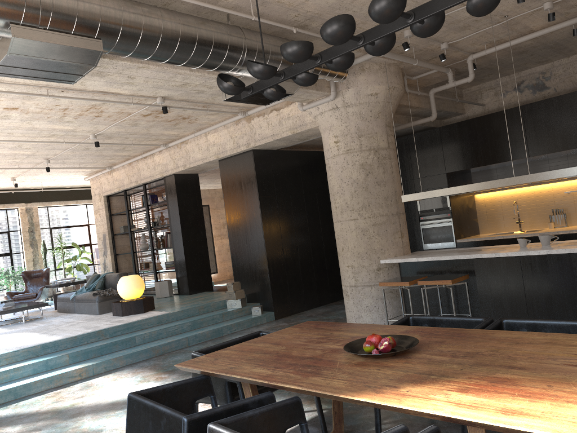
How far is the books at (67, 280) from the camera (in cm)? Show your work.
Edge pixels: (56, 281), (75, 278)
Real size ≈ 43.5 cm
Size in the image = √((75 - 56)² + (281 - 278)²) = 19 px
Focal length ≈ 500 px
Depth = focal length · real size / size in the image = 500 · 43.5 / 19 = 1144.7 cm
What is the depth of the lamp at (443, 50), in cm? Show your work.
Edge pixels: (445, 42), (442, 62)
Real size ≈ 28.2 cm
Size in the image = √((445 - 442)² + (62 - 42)²) = 20 px
Depth = focal length · real size / size in the image = 500 · 28.2 / 20 = 705.0 cm
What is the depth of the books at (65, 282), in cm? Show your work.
Edge pixels: (56, 283), (73, 281)
Real size ≈ 38.5 cm
Size in the image = √((73 - 56)² + (283 - 281)²) = 17 px
Depth = focal length · real size / size in the image = 500 · 38.5 / 17 = 1132.4 cm
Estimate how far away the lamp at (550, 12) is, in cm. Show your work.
Edge pixels: (547, 1), (551, 21)
Real size ≈ 24.3 cm
Size in the image = √((551 - 547)² + (21 - 1)²) = 20 px
Depth = focal length · real size / size in the image = 500 · 24.3 / 20 = 607.5 cm
